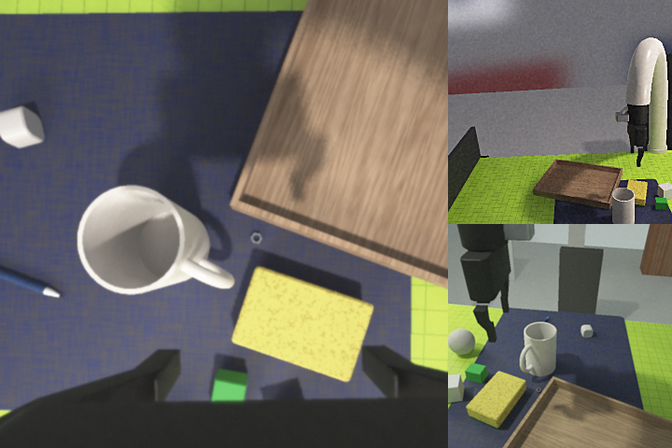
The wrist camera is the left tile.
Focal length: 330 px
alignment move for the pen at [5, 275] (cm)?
Left: 25.3 centimetres, up: 2.3 centimetres.
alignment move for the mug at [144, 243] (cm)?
Left: 11.5 centimetres, up: 5.4 centimetres.
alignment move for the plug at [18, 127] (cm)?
Left: 22.6 centimetres, up: 16.1 centimetres.
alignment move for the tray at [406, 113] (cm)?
Right: 13.9 centimetres, up: 18.0 centimetres.
